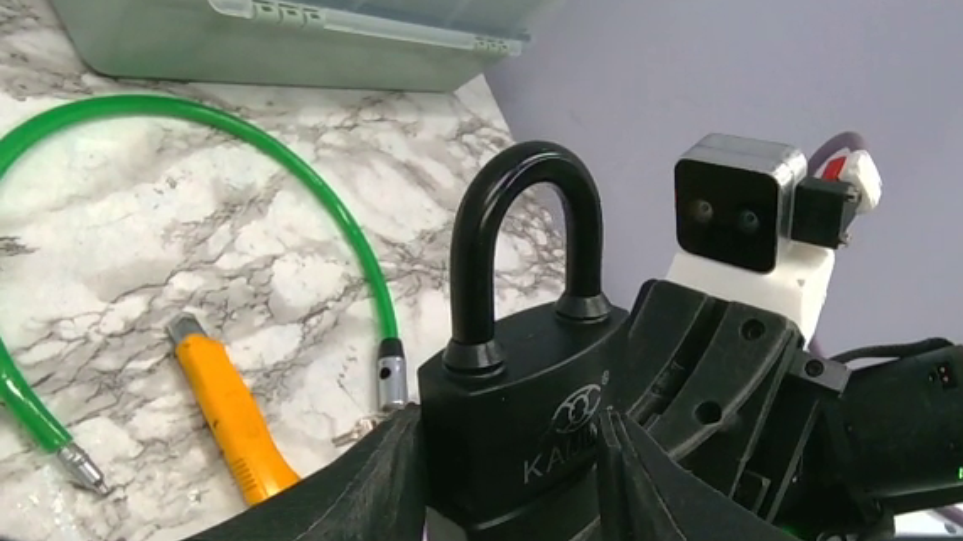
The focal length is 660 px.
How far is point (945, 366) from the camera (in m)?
0.262
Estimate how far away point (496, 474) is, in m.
0.135
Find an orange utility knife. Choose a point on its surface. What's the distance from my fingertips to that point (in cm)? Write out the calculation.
Where the fingertips would meet: at (515, 429), depth ≈ 14.9 cm
Orange utility knife: at (236, 413), depth ≈ 39.8 cm
Ahead = object depth - fingertip depth = 39.8 - 14.9 = 24.9 cm
Right of the fingertips ≈ -18.0 cm
Down from the fingertips ≈ 2.3 cm
Total distance = √(ahead² + right² + down²) = √(24.9² + (-18.0)² + 2.3²) = 30.8 cm
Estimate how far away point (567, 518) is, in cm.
15.5
